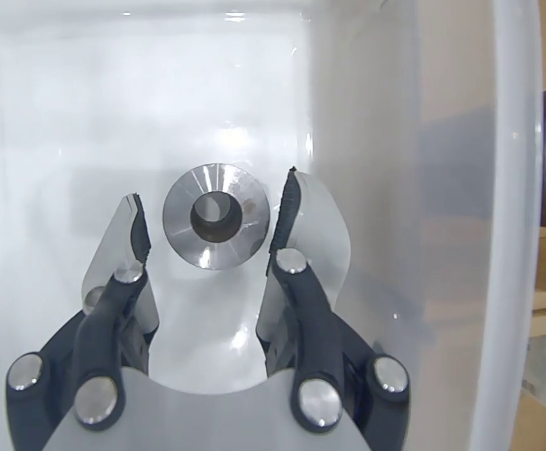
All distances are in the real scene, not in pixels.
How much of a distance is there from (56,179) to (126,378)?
0.120 m

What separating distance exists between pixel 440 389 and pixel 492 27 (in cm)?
9.4

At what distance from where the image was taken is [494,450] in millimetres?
82

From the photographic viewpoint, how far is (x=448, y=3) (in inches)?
2.99

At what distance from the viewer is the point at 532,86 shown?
67mm

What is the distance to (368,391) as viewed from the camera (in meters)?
0.074

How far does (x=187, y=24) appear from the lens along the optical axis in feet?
0.439

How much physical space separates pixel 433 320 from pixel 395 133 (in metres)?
0.059

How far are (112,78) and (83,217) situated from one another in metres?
0.072

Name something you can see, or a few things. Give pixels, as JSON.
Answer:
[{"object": "clear bin", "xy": [505, 127]}, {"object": "silver ring", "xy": [231, 242]}]

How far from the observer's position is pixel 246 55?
143mm

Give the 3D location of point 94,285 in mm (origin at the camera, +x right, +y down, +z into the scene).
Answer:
(-55, 19, 85)

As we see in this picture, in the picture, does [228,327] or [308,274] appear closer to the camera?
[308,274]

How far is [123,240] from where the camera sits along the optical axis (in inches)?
3.73

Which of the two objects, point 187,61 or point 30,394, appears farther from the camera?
point 187,61

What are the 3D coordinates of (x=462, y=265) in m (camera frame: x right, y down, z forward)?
(0.048, 0.010, 0.083)

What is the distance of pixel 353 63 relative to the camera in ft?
0.412

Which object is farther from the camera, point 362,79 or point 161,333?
point 161,333
